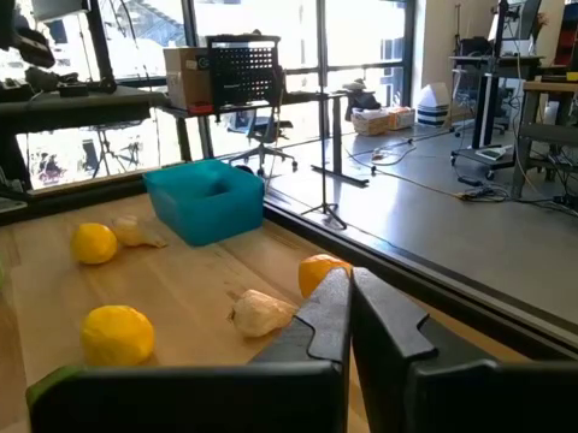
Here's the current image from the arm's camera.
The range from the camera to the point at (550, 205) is 2.79 m.
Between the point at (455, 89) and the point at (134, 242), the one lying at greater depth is the point at (455, 89).
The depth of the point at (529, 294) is 1.80 m.
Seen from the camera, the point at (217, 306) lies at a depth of 0.40 m.
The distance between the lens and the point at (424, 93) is 5.21 m.
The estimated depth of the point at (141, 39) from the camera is 3.44 m.
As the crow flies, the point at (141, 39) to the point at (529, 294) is 3.50 m.
